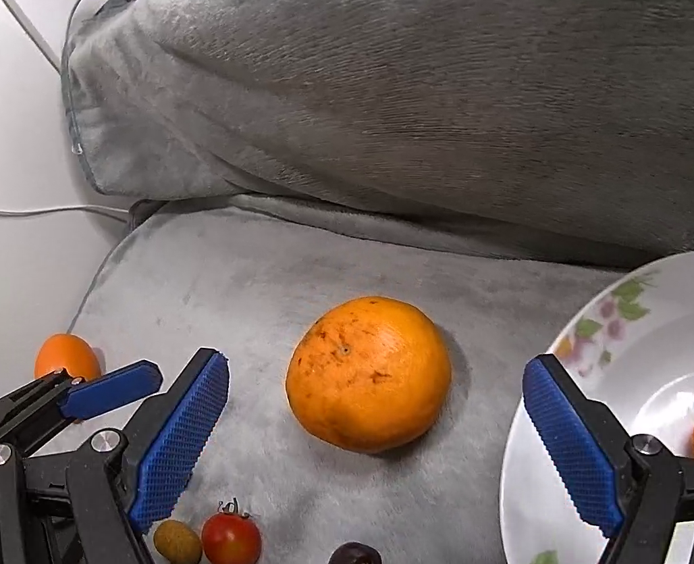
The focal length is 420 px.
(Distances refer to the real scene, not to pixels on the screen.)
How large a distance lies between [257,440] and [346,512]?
70 mm

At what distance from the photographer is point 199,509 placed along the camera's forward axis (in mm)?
216

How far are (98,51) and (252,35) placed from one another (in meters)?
0.206

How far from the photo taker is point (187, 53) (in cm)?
18.5

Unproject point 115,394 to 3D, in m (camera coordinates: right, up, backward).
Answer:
(-0.121, -0.060, -0.187)

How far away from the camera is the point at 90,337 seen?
36.2 centimetres

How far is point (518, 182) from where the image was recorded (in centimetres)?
15.6

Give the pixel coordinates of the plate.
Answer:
[570,356]

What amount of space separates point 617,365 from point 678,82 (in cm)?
11.6

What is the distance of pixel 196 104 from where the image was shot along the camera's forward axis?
0.225 meters

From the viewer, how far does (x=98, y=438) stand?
7.3 centimetres

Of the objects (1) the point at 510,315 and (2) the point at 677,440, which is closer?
(2) the point at 677,440

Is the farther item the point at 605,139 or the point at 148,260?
the point at 148,260

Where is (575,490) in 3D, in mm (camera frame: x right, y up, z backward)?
(49, -47, -73)

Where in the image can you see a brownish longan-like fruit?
(178,544)

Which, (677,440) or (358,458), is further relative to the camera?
(358,458)

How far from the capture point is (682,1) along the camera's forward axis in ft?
0.209

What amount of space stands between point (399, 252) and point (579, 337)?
127 mm

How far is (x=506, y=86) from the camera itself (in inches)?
4.64
